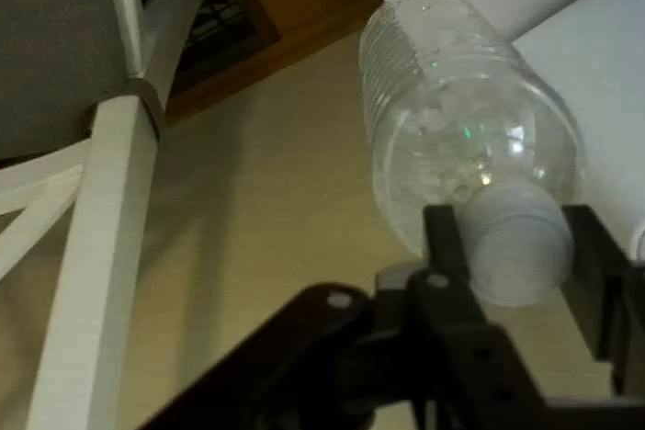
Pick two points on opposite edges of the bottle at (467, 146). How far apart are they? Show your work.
True size ≈ 6.0 cm
Edges: (372, 159), (577, 133)
Size in pixels = sqrt((577 - 372)^2 + (159 - 133)^2) = 207 px
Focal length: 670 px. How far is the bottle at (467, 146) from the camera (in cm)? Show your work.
Depth = focal length * true size / size in pixels = 670 * 6.0 / 207 = 19.4 cm
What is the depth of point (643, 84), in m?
0.306
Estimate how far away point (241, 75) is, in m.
1.063
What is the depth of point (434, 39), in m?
0.225
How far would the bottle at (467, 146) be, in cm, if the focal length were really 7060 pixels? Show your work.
Depth = focal length * true size / size in pixels = 7060 * 6.0 / 207 = 204.6 cm
